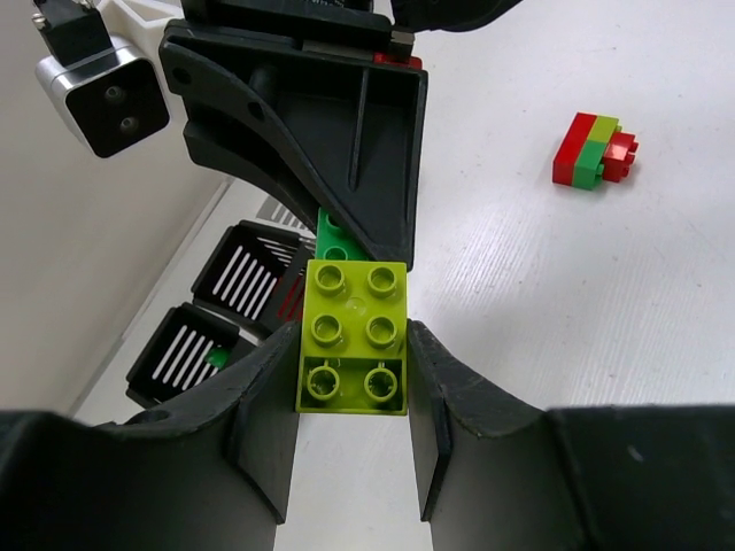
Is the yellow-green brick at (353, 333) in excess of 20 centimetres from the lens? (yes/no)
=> No
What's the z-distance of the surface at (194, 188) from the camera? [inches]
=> 23.2 inches
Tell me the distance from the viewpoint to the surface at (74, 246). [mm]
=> 478 millimetres
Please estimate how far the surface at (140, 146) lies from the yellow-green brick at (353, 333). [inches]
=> 19.1 inches
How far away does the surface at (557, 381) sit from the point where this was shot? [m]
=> 0.358 metres
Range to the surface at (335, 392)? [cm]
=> 12.1 centimetres
